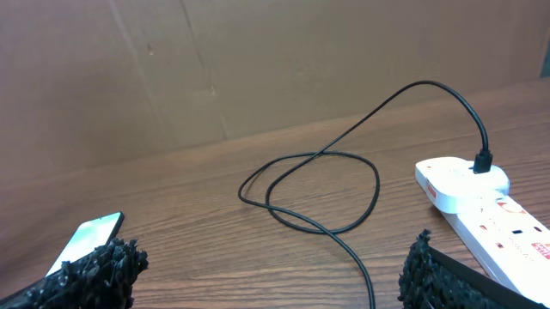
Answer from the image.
depth order the surface at (x=213, y=180) vs the surface at (x=418, y=166) - farther: surface at (x=213, y=180)
depth order the surface at (x=202, y=281) vs the surface at (x=400, y=84) - farther: surface at (x=400, y=84)
depth order the surface at (x=64, y=230) vs the surface at (x=421, y=67) - farther: surface at (x=421, y=67)
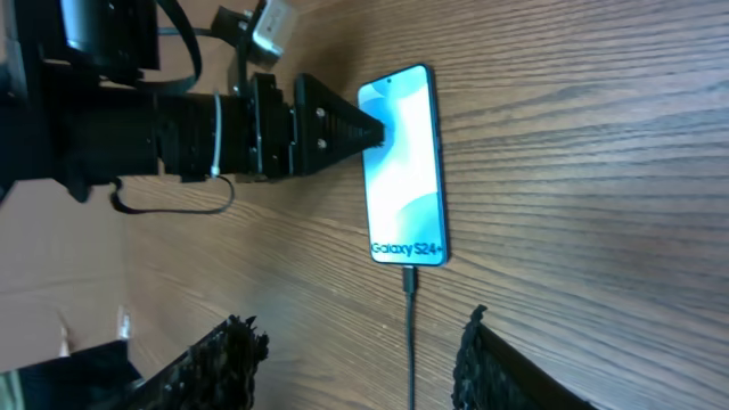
depth order the surface at (x=366, y=62) vs the surface at (x=627, y=54) - farther: surface at (x=366, y=62)
depth order the surface at (x=324, y=302) vs the surface at (x=529, y=178) - farther: surface at (x=324, y=302)
